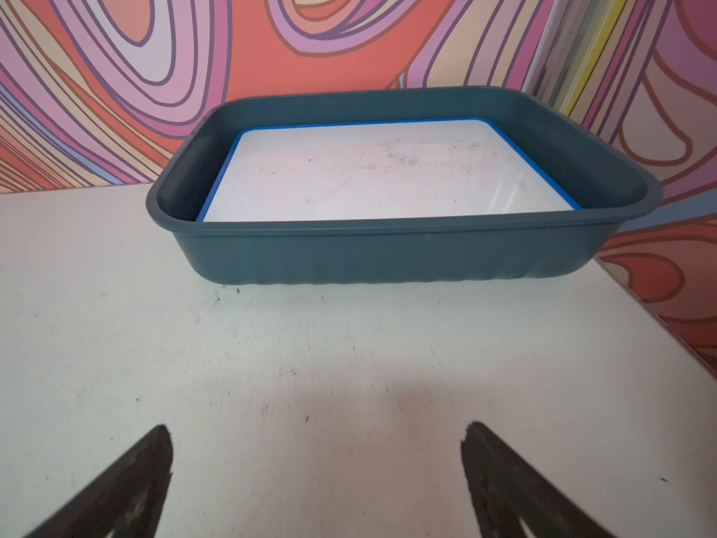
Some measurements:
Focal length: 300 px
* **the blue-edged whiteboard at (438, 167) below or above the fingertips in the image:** above
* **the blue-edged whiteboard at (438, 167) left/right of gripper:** right
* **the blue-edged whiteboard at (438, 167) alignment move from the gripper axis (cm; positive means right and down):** (11.3, -3.9)
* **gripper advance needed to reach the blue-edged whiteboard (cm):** 24.6
